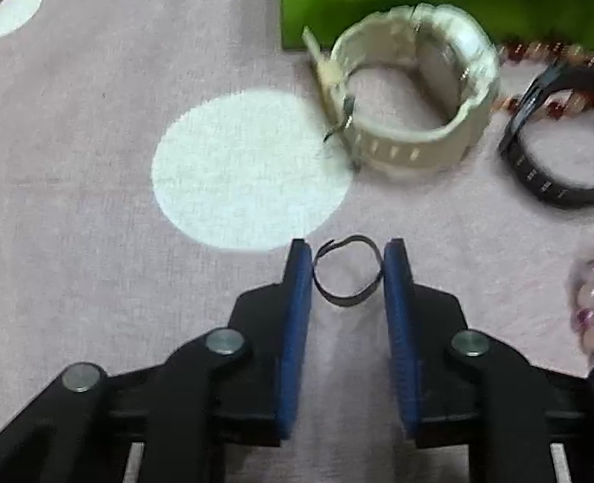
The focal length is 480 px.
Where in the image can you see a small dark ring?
(345, 301)

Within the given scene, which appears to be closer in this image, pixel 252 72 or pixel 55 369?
pixel 55 369

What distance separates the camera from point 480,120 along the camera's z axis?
5.81 inches

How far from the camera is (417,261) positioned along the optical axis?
15.0 centimetres

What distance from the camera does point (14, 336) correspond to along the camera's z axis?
0.445 ft

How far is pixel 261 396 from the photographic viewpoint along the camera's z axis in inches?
3.08

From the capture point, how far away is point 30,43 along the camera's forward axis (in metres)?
0.198

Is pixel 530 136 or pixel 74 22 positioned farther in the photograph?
pixel 74 22

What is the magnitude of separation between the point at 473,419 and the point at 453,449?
0.062 m

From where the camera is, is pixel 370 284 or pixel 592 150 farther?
pixel 592 150

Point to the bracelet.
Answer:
(588, 299)

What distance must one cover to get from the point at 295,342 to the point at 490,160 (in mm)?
117

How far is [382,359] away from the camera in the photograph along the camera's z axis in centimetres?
13.6

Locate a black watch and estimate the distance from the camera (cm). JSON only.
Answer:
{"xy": [577, 137], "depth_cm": 17.2}

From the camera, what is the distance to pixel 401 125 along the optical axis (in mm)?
176

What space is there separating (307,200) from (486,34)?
0.116 metres

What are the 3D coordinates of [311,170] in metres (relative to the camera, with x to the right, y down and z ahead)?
(0.005, -0.025, 0.166)

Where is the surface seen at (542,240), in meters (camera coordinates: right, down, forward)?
(0.086, 0.003, 0.152)

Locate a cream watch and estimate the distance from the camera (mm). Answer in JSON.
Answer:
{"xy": [415, 106], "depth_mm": 180}

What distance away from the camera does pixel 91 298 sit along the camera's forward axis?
0.470 ft

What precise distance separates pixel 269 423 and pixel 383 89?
0.488 feet

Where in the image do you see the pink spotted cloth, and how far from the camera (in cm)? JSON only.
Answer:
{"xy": [37, 184], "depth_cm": 16.2}
